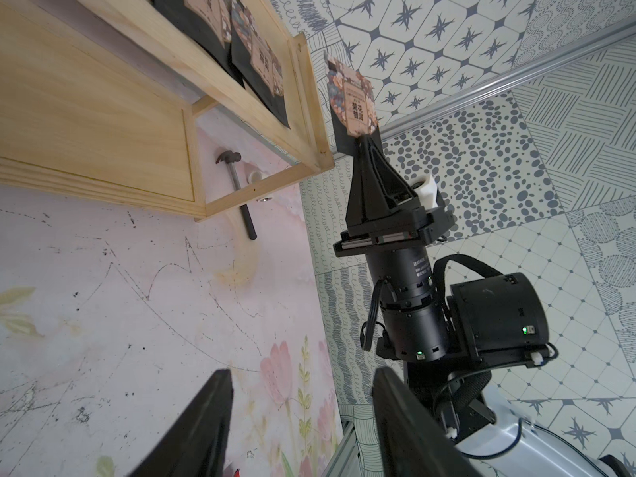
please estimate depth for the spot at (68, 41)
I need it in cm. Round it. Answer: Approx. 26 cm
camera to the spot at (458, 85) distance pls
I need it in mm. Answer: Approx. 695 mm
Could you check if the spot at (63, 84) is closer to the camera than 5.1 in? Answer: No
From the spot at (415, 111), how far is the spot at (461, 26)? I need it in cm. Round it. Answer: Approx. 24 cm
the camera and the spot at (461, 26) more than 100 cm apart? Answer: No
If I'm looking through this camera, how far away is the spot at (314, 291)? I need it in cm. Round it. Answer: Approx. 74 cm
